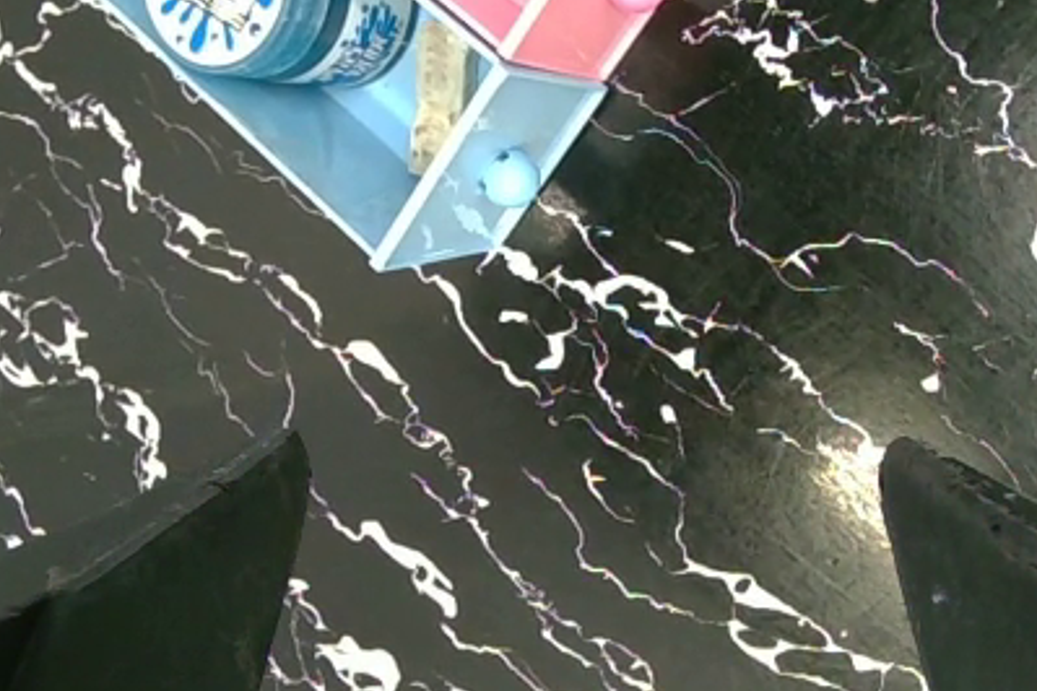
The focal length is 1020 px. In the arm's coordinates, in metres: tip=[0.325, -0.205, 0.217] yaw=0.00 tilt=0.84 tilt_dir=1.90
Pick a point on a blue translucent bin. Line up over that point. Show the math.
Blue translucent bin: pixel (339, 144)
Spot straight below the gripper: (808, 334)
Gap right in the picture ≈ -0.162 m
Gap up in the picture ≈ 0.064 m
Picture right, in the arm's axes = (cos(yaw), sin(yaw)) = (cos(0.00), sin(0.00)) = (1.000, 0.000)
Picture up, in the arm's axes = (-sin(yaw), cos(yaw)) = (0.000, 1.000)
Move = gap right * picture right + gap up * picture up = -0.162 * (1.000, 0.000) + 0.064 * (0.000, 1.000) = (-0.162, 0.064) m
New position = tip + move = (0.325, -0.205) + (-0.162, 0.064) = (0.163, -0.141) m
Distance to move = sqrt((-0.162)^2 + 0.064^2) = 0.174 m
Lined up before the move (within 0.02 m)? 0.174 >= 0.02, so no
